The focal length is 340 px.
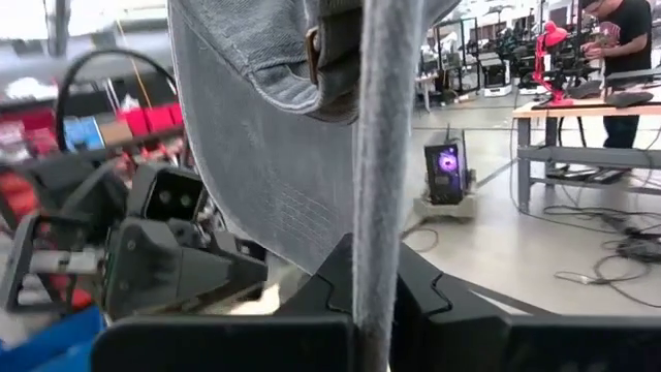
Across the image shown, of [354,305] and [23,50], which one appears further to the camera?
[23,50]

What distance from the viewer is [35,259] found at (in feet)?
0.612

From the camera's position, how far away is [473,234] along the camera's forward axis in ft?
8.360

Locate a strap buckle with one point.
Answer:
(311,54)

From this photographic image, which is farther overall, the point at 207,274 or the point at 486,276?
the point at 486,276

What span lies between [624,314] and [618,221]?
0.975 metres

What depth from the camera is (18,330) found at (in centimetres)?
205.8

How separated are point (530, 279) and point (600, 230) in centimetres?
76.0

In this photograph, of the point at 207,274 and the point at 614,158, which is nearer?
the point at 207,274

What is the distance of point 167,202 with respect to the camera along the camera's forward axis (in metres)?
0.269

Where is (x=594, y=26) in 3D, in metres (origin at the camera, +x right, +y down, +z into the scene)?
(1.961, -1.207, 2.465)

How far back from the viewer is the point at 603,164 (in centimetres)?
216.0

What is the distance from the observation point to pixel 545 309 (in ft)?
5.706

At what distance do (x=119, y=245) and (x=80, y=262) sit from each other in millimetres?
26

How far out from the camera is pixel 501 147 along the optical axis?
4215mm

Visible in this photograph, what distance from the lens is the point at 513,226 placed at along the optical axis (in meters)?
2.530

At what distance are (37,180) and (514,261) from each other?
2413 mm

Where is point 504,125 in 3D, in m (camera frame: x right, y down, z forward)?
(2.589, -0.936, 4.975)
